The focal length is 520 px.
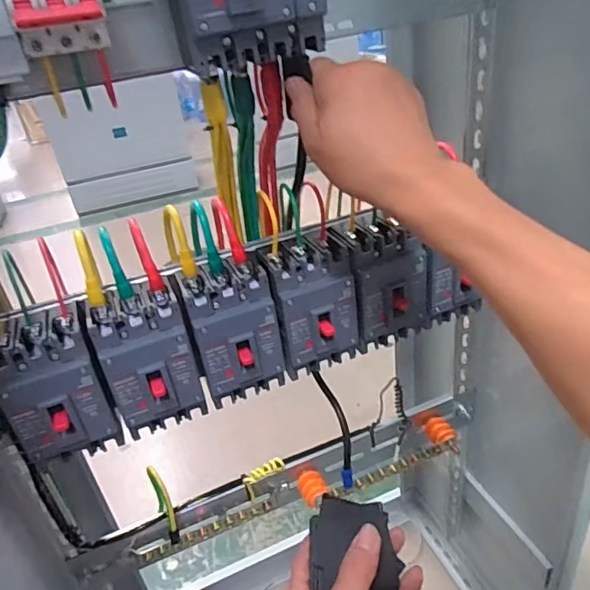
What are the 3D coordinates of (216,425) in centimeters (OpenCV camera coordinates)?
(-19.1, 31.8, 126.6)

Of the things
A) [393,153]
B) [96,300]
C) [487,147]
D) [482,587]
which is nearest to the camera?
[393,153]

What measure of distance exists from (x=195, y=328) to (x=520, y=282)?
0.267m

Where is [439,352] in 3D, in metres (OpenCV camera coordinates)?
(0.246, 0.098, 0.889)

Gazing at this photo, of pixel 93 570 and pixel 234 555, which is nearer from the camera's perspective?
pixel 93 570

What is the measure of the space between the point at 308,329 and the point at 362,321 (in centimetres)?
5.9

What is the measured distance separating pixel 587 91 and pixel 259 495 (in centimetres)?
57.2

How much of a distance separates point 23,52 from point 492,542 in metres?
0.904

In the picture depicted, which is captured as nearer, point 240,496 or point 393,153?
point 393,153

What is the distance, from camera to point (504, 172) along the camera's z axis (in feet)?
1.888

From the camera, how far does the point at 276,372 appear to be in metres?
0.503

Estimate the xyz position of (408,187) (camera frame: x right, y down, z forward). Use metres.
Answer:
(0.073, -0.069, 0.333)

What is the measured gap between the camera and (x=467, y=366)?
28.48 inches

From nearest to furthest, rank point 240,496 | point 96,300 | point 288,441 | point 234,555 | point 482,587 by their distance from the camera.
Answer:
1. point 96,300
2. point 240,496
3. point 482,587
4. point 234,555
5. point 288,441

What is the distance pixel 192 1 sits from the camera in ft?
1.116

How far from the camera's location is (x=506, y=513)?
77.0 centimetres

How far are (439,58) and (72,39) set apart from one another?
396mm

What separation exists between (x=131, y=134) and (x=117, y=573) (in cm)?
231.6

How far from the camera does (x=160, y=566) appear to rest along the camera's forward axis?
1.025m

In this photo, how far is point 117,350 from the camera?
0.434 metres

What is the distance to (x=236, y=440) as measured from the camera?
1275 millimetres

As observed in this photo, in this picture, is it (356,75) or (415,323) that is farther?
(415,323)

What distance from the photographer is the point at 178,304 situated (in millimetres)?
451
